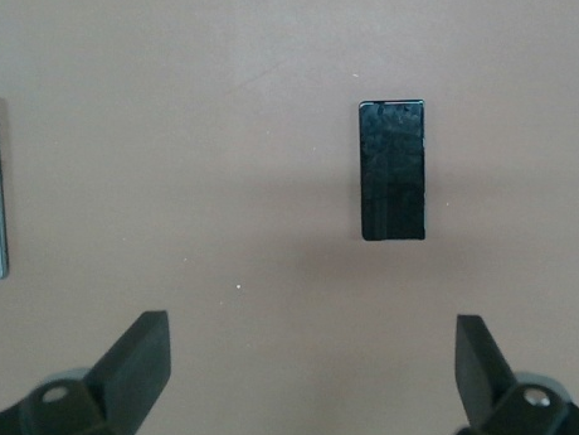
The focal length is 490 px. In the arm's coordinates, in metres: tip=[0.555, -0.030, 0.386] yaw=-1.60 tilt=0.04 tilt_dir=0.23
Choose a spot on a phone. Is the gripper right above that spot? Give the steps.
Phone: at (392, 124)
Spot straight below the gripper: (339, 173)
Error right in the picture ≈ 0.058 m
Error up in the picture ≈ 0.055 m
Picture right, in the arm's axes = (cos(yaw), sin(yaw)) = (cos(-1.60), sin(-1.60)) = (-0.029, -1.000)
Picture up, in the arm's axes = (-sin(yaw), cos(yaw)) = (1.000, -0.029)
Move = error right × picture right + error up × picture up = 0.058 × (-0.029, -1.000) + 0.055 × (1.000, -0.029) = (0.053, -0.060) m
Goal = tip + move = (0.555, -0.030) + (0.053, -0.060) = (0.608, -0.090) m
Distance to move = √(0.053² + (-0.060)²) = 0.080 m
Lined up (within 0.02 m)? 0.080 ≥ 0.02, so no
